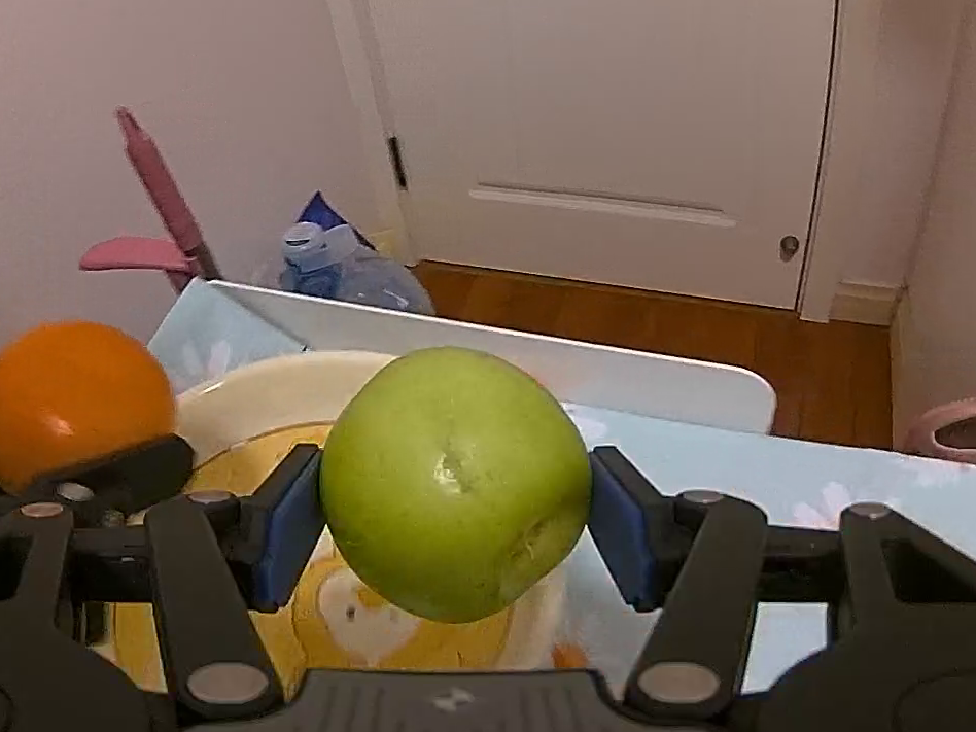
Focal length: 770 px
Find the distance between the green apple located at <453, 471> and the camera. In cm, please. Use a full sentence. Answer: The camera is separated from the green apple located at <453, 471> by 11.6 cm.
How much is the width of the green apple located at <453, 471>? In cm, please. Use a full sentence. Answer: From the image, the width of the green apple located at <453, 471> is estimated at 4.5 cm.
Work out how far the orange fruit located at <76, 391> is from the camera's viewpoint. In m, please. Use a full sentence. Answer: Measured from the camera, the orange fruit located at <76, 391> is 0.179 m away.
